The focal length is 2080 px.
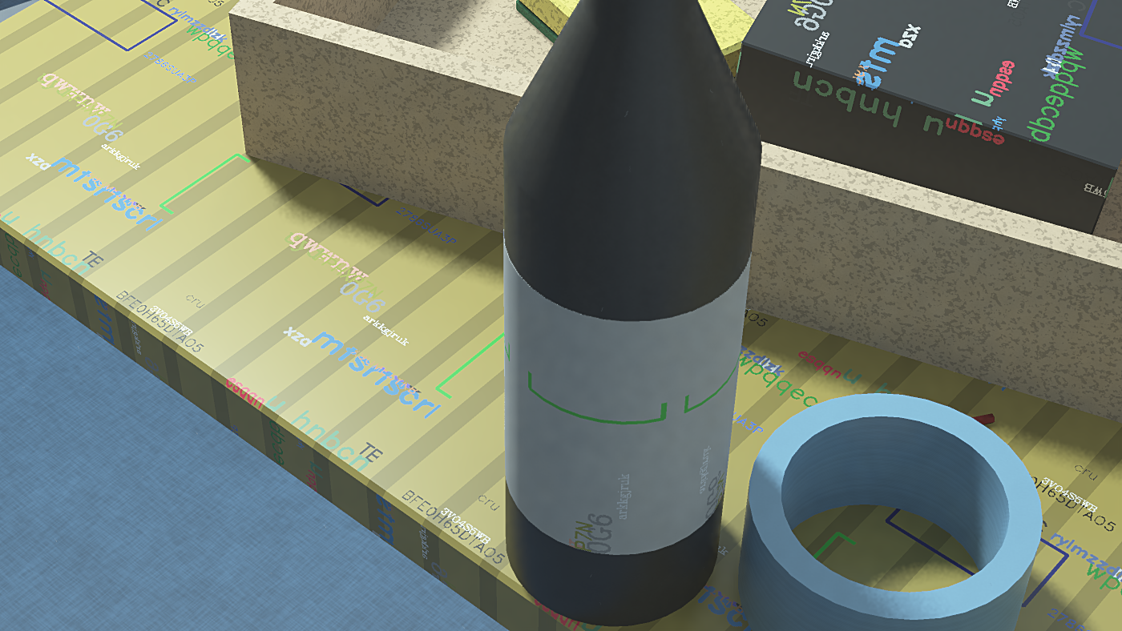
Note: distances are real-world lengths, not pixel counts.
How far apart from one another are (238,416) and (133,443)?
1.243m

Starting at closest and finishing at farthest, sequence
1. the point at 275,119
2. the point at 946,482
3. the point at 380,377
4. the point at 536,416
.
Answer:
the point at 536,416, the point at 946,482, the point at 380,377, the point at 275,119

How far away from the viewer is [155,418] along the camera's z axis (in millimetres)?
2029

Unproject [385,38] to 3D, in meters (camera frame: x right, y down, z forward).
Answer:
(-0.069, -0.110, 0.821)

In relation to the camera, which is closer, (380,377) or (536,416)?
(536,416)

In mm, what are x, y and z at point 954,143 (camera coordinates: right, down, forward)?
(155, -68, 821)

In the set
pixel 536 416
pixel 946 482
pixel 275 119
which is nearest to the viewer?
pixel 536 416

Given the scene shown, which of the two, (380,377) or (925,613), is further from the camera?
(380,377)

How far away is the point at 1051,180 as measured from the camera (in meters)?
0.814

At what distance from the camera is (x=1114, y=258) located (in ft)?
2.425

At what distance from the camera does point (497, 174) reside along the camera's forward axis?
831 mm

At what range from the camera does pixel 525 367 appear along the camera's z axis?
0.645m

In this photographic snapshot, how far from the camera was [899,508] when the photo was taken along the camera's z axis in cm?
75.3

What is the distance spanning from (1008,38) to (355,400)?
304mm

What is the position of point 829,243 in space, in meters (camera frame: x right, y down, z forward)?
(0.101, -0.027, 0.783)

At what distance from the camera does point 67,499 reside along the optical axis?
1.956 m

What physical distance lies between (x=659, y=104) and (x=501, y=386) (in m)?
0.245

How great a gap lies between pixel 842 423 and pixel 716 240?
0.479 feet

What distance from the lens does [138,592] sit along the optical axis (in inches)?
74.06

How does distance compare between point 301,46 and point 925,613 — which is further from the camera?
point 301,46

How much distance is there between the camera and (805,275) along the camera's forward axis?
800mm

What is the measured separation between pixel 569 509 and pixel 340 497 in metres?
0.135
